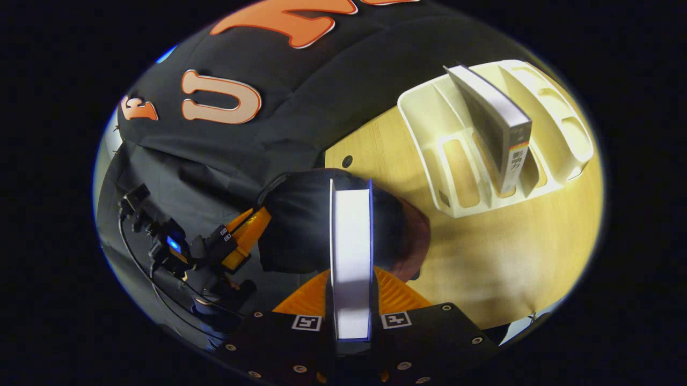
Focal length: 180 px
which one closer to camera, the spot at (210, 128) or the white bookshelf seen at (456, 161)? the white bookshelf seen at (456, 161)
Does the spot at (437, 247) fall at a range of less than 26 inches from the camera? yes
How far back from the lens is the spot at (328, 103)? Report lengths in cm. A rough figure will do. 45 centimetres
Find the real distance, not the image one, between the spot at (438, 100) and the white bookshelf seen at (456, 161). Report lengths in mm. 159 millimetres
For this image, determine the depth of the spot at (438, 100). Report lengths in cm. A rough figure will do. 25 centimetres
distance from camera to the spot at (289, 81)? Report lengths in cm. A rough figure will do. 33 centimetres
